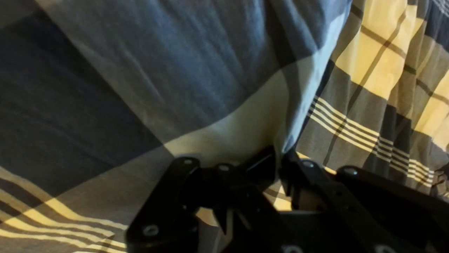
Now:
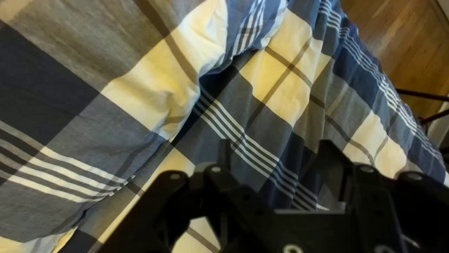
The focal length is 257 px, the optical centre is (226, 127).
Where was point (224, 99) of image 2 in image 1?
[326, 95]
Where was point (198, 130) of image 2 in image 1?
[310, 130]
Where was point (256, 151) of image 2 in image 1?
[357, 131]
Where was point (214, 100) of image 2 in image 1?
[318, 98]
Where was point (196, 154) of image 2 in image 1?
[311, 149]
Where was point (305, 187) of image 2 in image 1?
[399, 149]
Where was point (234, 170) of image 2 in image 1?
[340, 152]
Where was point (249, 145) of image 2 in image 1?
[351, 127]
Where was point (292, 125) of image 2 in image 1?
[387, 99]
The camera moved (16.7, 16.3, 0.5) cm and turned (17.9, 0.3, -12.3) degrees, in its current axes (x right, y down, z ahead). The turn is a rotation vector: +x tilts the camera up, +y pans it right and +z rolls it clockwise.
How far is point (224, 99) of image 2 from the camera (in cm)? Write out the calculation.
Same point in image 1: (326, 95)
Lens distortion: small
Without the rotation = (326, 95) rotated by (-17.9, -0.3, 12.3) degrees = (323, 198)
Shift in x = 323 − 224 = 99 px
Pixels from centre = 323 − 226 = 97 px
Depth = (focal length × move right − pixels from centre × move ahead) ÷ shift = (257 × 16.7 − 97 × 0.5) ÷ 99 = (4291.9 − 48.5) ÷ 99 = 4243.4 ÷ 99 = 42.9 cm
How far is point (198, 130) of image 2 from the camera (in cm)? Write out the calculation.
Same point in image 1: (310, 130)
Lens distortion: small
Without the rotation = (310, 130) rotated by (-17.9, -0.3, 12.3) degrees = (302, 232)
Shift in x = 302 − 198 = 104 px
Pixels from centre = 302 − 226 = 76 px
Depth = (focal length × move right − pixels from centre × move ahead) ÷ shift = (257 × 16.7 − 76 × 0.5) ÷ 104 = (4291.9 − 38) ÷ 104 = 4253.9 ÷ 104 = 40.9 cm
